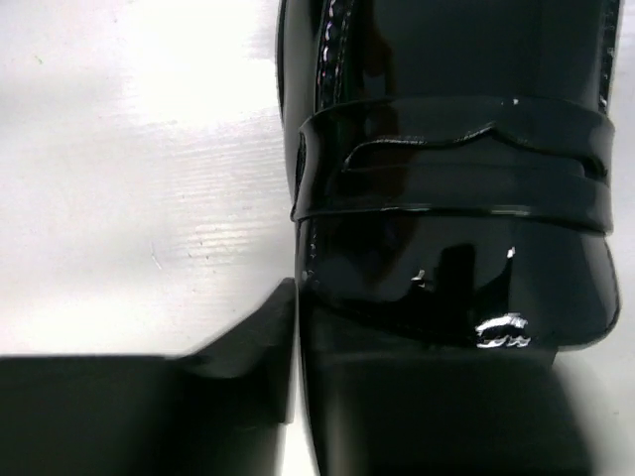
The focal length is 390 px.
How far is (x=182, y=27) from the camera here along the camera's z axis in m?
0.174

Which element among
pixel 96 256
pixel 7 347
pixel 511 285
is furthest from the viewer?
pixel 7 347

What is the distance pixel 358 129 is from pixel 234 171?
9.7 cm

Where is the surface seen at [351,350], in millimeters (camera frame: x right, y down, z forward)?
(6, 22, 79)

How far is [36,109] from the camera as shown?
19.6cm

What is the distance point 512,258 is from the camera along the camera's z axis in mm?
104

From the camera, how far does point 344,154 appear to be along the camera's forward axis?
117mm

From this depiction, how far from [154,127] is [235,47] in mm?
57

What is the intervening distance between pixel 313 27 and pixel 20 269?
22.6cm

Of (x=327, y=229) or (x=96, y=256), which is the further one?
(x=96, y=256)

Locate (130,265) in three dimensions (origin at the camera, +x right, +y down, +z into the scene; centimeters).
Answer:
(-10.9, 1.2, 22.2)

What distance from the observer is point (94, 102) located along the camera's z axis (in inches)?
7.53

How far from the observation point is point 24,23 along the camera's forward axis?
7.17 inches

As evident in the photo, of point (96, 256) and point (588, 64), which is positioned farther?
point (96, 256)

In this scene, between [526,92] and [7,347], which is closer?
[526,92]

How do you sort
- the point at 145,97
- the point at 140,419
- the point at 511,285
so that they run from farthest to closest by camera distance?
the point at 145,97 → the point at 511,285 → the point at 140,419

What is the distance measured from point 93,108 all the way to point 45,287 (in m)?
0.117

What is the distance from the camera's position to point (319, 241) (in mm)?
122

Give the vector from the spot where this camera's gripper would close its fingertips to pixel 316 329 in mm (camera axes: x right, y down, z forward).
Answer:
(5, 4, -57)

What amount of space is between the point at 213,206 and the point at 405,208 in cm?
12.3

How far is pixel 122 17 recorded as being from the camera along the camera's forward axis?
0.577 feet

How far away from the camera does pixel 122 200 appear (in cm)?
20.8

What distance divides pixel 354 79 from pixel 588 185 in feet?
0.240

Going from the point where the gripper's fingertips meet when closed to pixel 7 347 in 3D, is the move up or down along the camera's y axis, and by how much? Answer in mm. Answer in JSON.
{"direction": "down", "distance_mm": 53}

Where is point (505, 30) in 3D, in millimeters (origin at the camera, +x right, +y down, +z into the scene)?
(52, -60, 108)

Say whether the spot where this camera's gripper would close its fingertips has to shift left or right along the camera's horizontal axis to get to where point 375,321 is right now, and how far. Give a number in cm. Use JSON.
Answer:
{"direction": "right", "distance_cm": 2.2}

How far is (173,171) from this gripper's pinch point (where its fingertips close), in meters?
0.101
